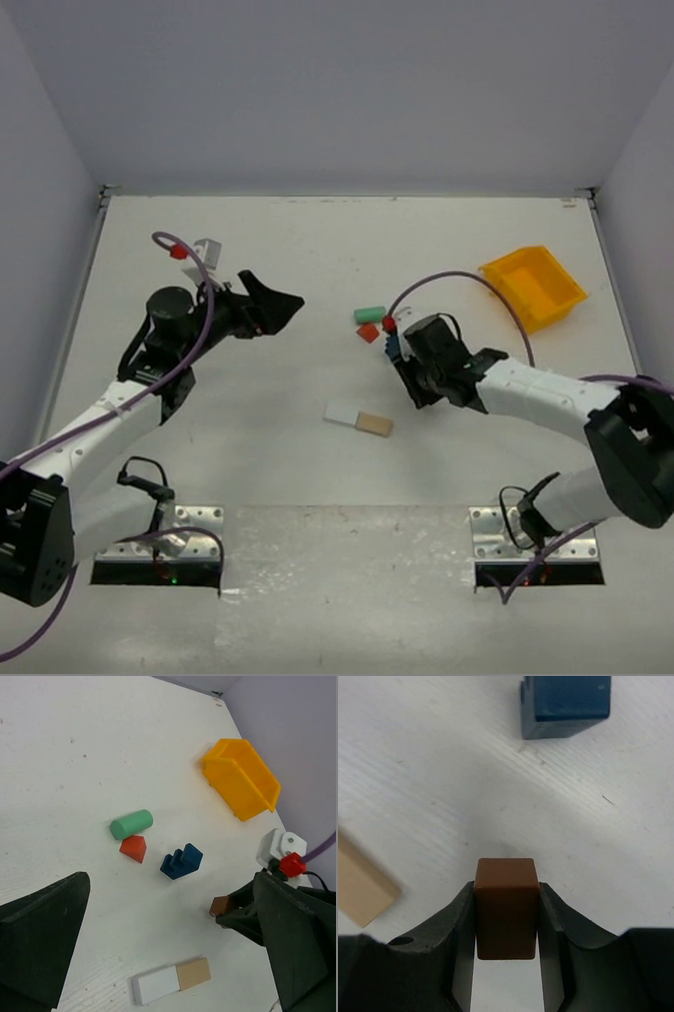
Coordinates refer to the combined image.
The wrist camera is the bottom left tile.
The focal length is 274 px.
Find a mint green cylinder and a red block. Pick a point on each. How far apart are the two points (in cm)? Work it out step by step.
Mint green cylinder: at (131, 824), depth ~ 38.1 cm
Red block: at (134, 847), depth ~ 38.7 cm
Gap across the image ~ 3.2 cm
Depth gap = 38.7 - 38.1 = 0.6 cm
Total distance = sqrt(gap across the image**2 + depth gap**2) = sqrt(3.2**2 + 0.6**2) = 3.3 cm
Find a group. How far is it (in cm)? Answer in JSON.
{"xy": [183, 863], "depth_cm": 39.8}
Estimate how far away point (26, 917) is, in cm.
9.2
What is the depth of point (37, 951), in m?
0.099
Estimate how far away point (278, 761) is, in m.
0.805
